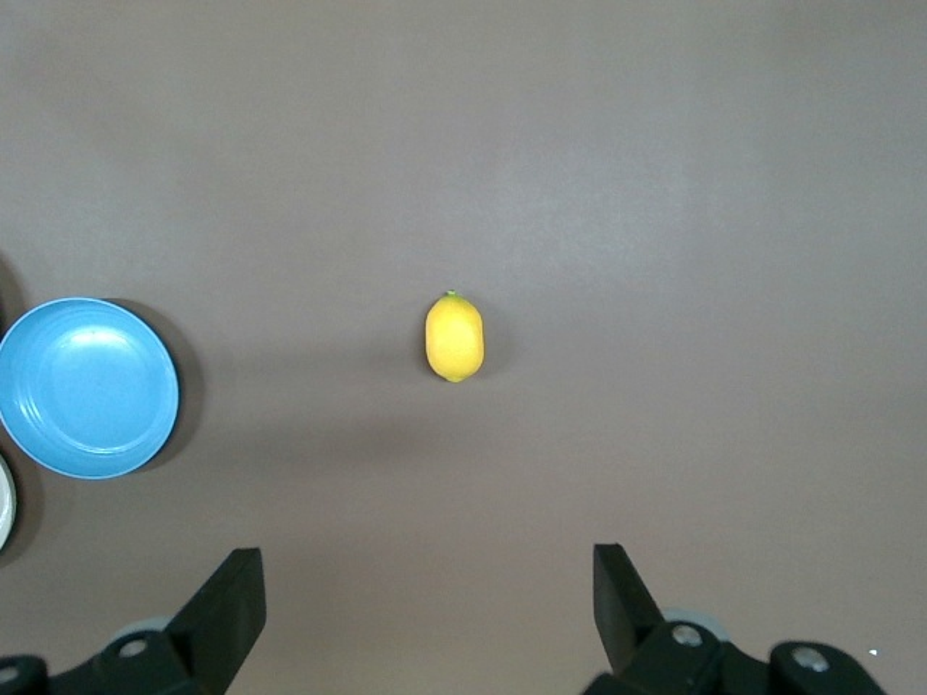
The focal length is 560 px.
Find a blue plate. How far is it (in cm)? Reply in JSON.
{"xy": [89, 377], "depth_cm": 61.1}
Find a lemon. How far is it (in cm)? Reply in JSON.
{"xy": [452, 322], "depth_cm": 54.8}
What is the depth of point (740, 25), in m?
0.56
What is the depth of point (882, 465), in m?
0.62
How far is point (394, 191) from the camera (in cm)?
58.7
